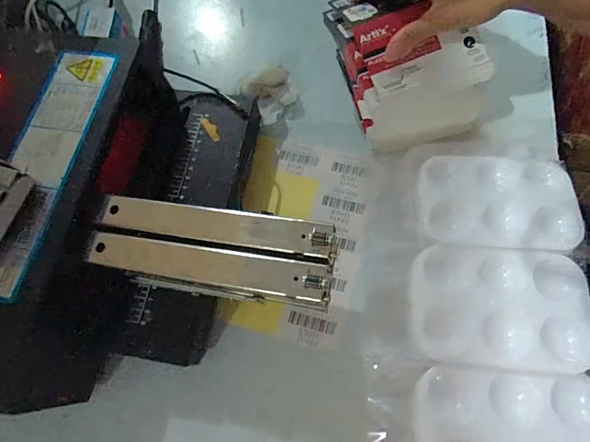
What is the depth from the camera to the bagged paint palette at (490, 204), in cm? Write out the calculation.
Edges: (416, 197), (580, 211)
True span parallel to the image plane ~ 13.7 cm
Span in pixels = sqrt((580 - 416)**2 + (211 - 197)**2) = 165 px
Focal length ~ 400 px
Depth = focal length * true span / span in pixels = 400 * 13.7 / 165 = 33.2 cm
